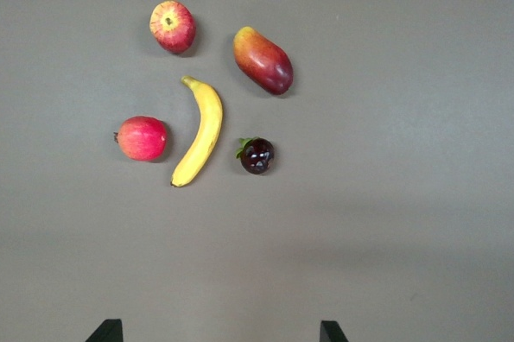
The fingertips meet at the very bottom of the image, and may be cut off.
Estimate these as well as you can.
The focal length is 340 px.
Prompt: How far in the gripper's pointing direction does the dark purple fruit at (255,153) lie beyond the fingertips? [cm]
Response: 40.3

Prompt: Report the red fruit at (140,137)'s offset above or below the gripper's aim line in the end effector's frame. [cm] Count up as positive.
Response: 14.7

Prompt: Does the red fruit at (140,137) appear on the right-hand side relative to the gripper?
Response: no

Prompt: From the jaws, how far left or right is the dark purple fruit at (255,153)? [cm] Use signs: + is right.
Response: 3.1

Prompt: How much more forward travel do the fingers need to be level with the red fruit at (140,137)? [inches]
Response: 15.4

